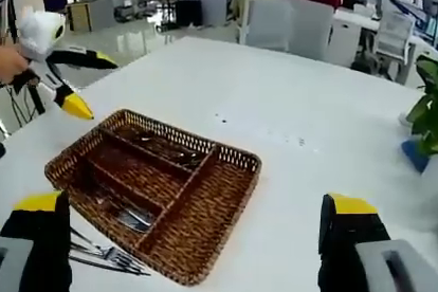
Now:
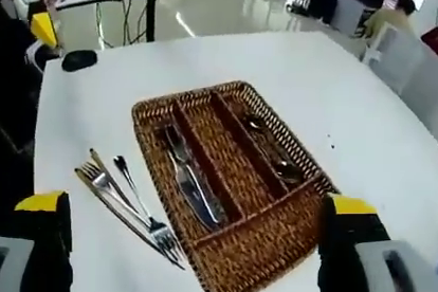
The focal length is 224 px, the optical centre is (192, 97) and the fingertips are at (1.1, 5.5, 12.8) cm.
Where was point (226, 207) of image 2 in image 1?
[152, 210]
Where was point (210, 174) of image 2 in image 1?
[126, 193]
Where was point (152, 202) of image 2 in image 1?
[94, 236]
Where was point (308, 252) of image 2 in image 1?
[241, 208]
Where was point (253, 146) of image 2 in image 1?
[149, 155]
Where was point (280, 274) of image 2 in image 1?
[225, 235]
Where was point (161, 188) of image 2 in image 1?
[95, 222]
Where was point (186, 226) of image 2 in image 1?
[129, 240]
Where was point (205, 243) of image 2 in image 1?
[151, 245]
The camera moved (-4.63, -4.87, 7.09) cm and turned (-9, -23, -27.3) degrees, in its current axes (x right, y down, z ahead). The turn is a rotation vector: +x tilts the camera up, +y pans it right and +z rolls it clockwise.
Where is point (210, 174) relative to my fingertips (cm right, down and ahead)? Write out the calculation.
Match in image 1: (126, 193)
Lens distortion: noticeable, but triangulation still works here
With the camera's turn undone = (126, 193) rotated by (9, 23, 27.3) degrees = (191, 134)
Parallax in y = 134 - 174 = -40 px
Pixels from centre = 134 - 97 = 37 px
Depth = (focal length · move down - pixels from centre · move ahead) / parallax = (224 · (-4.87) - 37 · 7.09) / (-40) = (-1090.88 - 262.33) / (-40) = -1353.21 / (-40) = 33.8 cm
Right of the camera ≈ 2.8 cm
Down from the camera ≈ 12.0 cm
From the fingertips = (right, down, depth) - fingertips = (2.8, 12.0, 33.8) - (1.1, 5.5, 12.8) = (1.7, 6.5, 21.0) cm
Between the fingers? no
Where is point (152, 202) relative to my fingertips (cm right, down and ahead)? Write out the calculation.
Match in image 1: (94, 236)
Lens distortion: too large to triangulate
Depth ≈ 31.1 cm
Right of the camera ≈ -6.1 cm
Down from the camera ≈ 16.0 cm
From the fingertips = (right, down, depth) - fingertips = (-6.1, 16.0, 31.1) - (1.1, 5.5, 12.8) = (-7.2, 10.5, 18.3) cm
Between the fingers? no
